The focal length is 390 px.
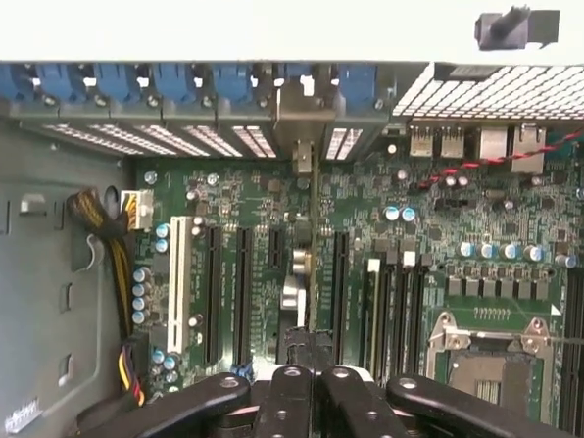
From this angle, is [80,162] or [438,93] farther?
[80,162]

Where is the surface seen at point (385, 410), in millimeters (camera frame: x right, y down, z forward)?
(21, 44, 87)

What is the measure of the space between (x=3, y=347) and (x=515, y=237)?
0.28 m

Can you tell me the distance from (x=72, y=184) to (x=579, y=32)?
0.21m

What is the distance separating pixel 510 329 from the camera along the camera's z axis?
24.0 cm

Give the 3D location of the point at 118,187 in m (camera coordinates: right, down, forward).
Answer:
(-0.111, -0.020, 0.244)

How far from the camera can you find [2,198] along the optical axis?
6.01 inches

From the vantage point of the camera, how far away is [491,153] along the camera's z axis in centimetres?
21.3

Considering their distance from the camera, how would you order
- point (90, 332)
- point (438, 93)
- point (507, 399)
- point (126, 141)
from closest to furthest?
point (438, 93), point (126, 141), point (90, 332), point (507, 399)

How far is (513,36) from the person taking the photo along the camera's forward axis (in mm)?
94

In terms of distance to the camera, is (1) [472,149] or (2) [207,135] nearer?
(2) [207,135]

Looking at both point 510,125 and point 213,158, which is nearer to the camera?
point 510,125

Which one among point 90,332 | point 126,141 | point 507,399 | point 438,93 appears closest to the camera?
point 438,93

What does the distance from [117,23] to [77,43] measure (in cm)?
1.2

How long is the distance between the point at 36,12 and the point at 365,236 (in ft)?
0.64

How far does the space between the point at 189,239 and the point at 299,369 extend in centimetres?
15.1

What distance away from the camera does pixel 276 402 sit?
90 millimetres

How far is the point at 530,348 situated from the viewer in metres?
0.23

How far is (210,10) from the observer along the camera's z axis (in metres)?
0.10

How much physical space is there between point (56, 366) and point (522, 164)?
26.7 cm

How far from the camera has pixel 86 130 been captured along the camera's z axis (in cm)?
16.5

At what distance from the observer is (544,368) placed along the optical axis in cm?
23.9

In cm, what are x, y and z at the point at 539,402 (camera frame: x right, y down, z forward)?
(15.4, 11.4, 24.0)
